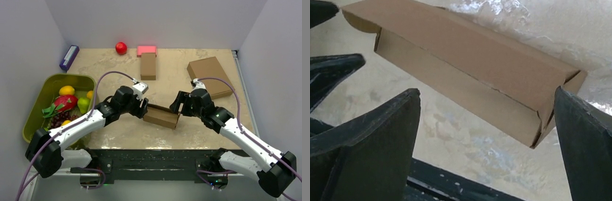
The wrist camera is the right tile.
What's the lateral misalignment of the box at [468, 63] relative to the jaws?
left by 0.5 inches
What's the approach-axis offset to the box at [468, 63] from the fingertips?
about 1.5 inches
